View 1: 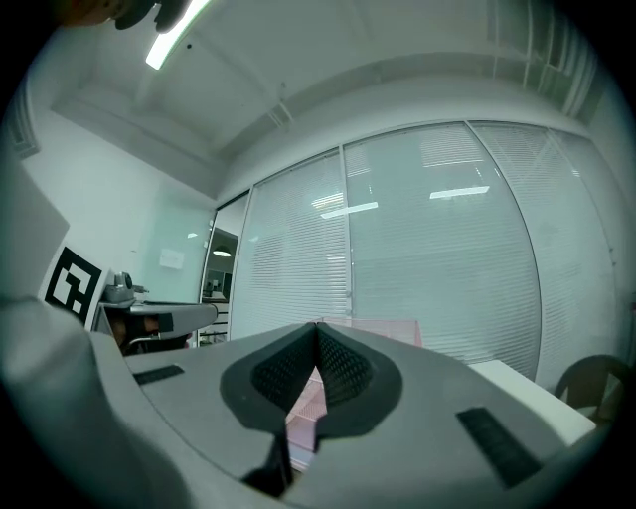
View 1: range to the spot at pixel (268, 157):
5.2 feet
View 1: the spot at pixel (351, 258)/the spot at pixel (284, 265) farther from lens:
the spot at pixel (284, 265)
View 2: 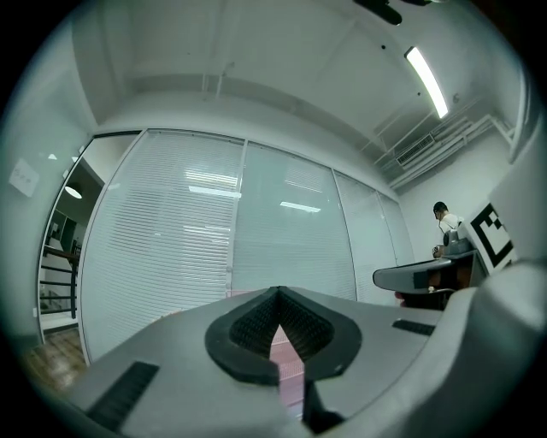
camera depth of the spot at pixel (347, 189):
4.9 feet
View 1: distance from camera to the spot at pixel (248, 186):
5.2 feet
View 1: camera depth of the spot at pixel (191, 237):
5.4 feet
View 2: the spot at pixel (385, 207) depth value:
5.9 feet
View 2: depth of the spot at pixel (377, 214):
5.2 feet
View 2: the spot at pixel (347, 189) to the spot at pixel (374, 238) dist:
2.3 feet
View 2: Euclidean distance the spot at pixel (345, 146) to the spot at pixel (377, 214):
4.4 feet
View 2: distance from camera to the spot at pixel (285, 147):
4.2 feet
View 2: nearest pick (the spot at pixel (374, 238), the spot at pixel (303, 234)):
the spot at pixel (303, 234)
